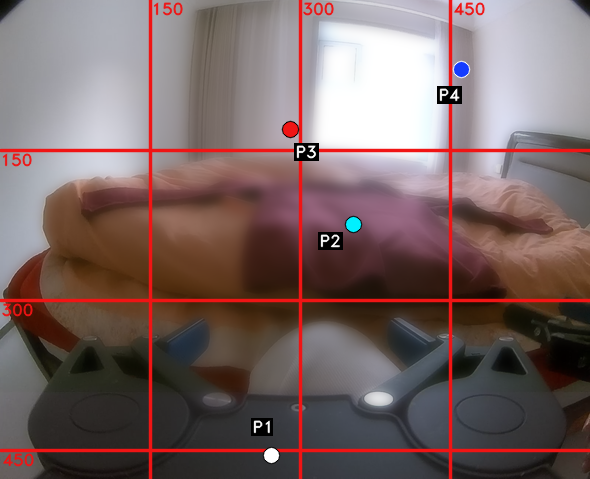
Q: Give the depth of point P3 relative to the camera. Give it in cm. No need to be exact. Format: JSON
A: {"estimate_cm": 291}
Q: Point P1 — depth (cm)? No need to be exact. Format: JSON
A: {"estimate_cm": 4}
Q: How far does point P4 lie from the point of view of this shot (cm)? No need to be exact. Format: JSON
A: {"estimate_cm": 222}
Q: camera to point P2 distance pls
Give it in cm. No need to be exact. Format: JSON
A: {"estimate_cm": 42}
